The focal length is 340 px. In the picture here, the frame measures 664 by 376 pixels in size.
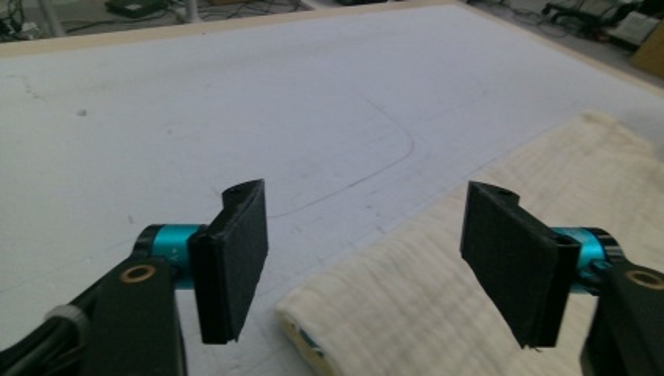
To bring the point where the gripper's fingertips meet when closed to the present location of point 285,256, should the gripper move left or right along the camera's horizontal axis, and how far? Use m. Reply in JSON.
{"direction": "left", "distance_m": 0.032}

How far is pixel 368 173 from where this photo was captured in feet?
0.705

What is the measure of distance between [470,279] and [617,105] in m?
0.310

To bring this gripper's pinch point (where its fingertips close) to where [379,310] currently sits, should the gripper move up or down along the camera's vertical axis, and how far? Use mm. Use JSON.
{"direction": "down", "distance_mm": 47}

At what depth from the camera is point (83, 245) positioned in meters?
0.153

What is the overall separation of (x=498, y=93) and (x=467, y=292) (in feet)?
0.764

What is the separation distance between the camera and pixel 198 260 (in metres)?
0.068

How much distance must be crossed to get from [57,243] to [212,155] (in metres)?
0.087

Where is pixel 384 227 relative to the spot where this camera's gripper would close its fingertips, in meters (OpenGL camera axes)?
(0.019, -0.014, -0.072)

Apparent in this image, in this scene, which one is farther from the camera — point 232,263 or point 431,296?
point 431,296

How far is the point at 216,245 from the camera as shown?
0.224 ft

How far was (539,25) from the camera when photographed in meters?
2.763

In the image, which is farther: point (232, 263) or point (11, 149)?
point (11, 149)

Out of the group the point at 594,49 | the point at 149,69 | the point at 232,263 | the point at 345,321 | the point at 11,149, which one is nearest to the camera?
the point at 232,263

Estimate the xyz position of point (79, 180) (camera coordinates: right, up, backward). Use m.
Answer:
(-0.134, 0.004, -0.179)

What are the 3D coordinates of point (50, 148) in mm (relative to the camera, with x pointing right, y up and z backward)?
(-160, 23, -192)

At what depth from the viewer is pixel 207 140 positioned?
216mm

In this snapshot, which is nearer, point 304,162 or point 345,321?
point 345,321

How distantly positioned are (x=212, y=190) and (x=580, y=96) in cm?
37.0

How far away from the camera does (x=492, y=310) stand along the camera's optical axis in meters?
0.159

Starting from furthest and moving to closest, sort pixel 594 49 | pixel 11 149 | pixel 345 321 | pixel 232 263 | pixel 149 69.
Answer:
pixel 594 49, pixel 149 69, pixel 11 149, pixel 345 321, pixel 232 263

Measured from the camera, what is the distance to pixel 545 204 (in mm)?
218

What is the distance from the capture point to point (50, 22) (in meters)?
1.356

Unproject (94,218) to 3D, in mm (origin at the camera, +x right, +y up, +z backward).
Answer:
(-115, -15, -164)

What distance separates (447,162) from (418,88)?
10.0 centimetres

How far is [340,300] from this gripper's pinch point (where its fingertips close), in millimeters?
57

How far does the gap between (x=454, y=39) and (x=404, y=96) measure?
0.174m
